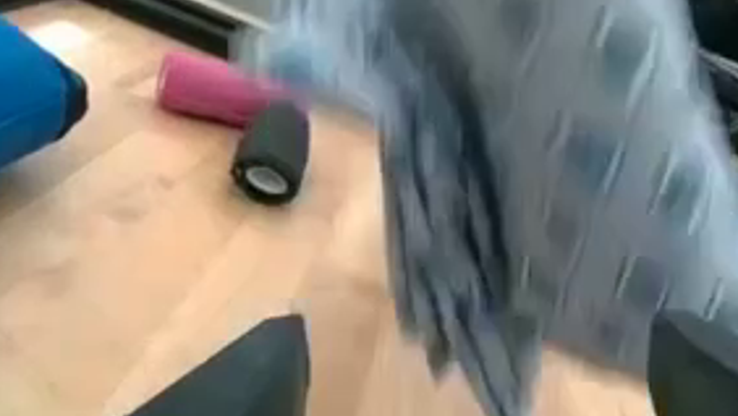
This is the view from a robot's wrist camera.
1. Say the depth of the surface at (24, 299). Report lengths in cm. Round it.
About 37cm
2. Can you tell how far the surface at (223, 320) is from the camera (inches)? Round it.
About 16in
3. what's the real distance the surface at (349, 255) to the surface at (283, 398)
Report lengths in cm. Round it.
About 43cm
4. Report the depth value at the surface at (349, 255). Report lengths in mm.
About 519mm
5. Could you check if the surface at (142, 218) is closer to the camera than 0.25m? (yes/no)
No
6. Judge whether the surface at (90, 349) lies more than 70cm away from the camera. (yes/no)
No
